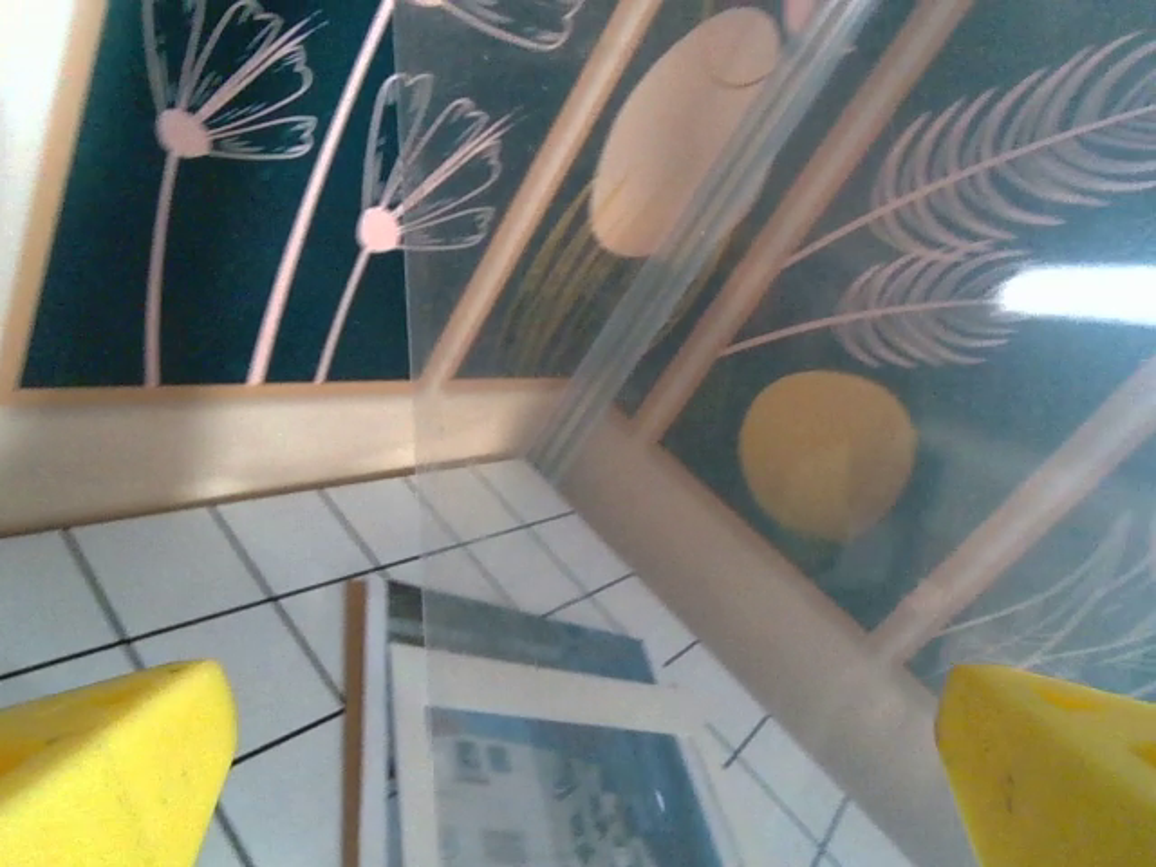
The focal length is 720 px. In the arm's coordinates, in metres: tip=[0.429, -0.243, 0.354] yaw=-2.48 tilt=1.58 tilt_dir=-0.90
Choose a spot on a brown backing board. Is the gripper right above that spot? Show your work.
Brown backing board: at (354, 723)
Going straight down, the gripper lands: below the picture
Offset right in the picture ≈ 0.021 m
Offset up in the picture ≈ 0.269 m
Picture right, in the arm's axes = (cos(yaw), sin(yaw)) = (cos(-2.48), sin(-2.48)) = (-0.789, -0.614)
Picture up, in the arm's axes = (-sin(yaw), cos(yaw)) = (0.614, -0.789)
Move = offset right · picture right + offset up · picture up = 0.021 · (-0.789, -0.614) + 0.269 · (0.614, -0.789) = (0.149, -0.225) m
Target = tip + move = (0.429, -0.243) + (0.149, -0.225) = (0.578, -0.468) m
Length of the move = √(0.149² + (-0.225)²) = 0.270 m
Lined up (within 0.02 m)? 0.270 ≥ 0.02, so no
